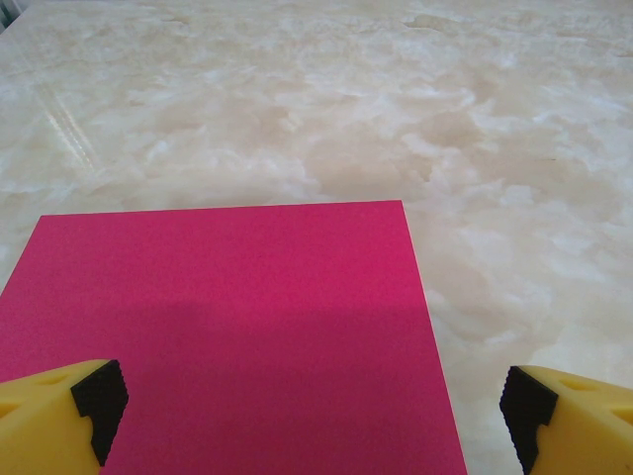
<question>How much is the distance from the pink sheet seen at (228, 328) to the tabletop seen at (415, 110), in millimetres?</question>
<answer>~183 mm</answer>
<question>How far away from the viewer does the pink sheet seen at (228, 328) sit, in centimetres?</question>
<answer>~16.4 cm</answer>
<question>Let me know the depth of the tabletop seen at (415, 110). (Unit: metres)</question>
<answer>~0.253 m</answer>
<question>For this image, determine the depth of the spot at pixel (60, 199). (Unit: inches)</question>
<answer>~8.3 in</answer>
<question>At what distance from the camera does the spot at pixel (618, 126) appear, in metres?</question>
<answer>~0.240 m</answer>
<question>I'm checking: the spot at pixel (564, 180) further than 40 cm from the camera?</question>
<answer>Nope</answer>
